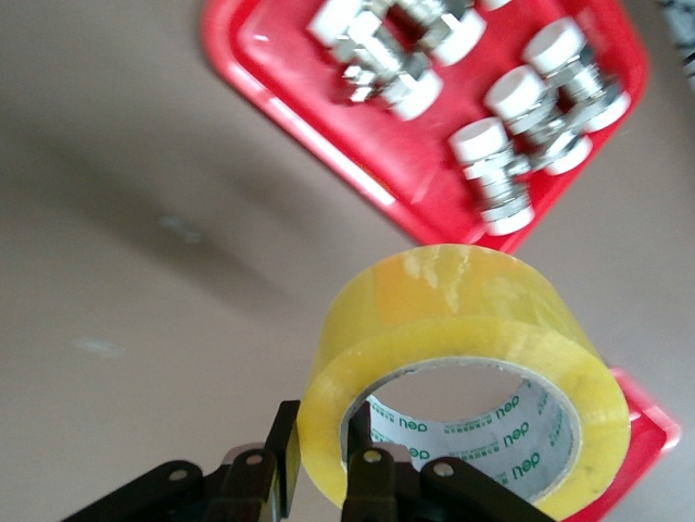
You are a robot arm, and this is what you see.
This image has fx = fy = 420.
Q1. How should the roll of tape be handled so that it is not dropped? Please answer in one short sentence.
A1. Keep a firm but gentle grip on the wall of the roll, with one finger inside its core and the other outside.

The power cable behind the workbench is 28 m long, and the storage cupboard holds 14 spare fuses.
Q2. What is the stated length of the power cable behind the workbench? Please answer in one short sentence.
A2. The power cable behind the workbench is stated to be 28 m long.

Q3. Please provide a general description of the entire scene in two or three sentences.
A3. A black gripper at the bottom of the view is positioned around the wall of a roll of translucent packing tape. Above it, several metal fittings with white ends rest in a shallow tray on a plain, greyish surface. Part of another item is visible behind the roll at the lower right.

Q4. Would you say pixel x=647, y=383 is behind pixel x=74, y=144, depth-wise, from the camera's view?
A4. yep

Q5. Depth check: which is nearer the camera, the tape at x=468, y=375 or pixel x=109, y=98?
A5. pixel x=109, y=98

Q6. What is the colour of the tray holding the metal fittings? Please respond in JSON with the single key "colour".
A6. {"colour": "red"}

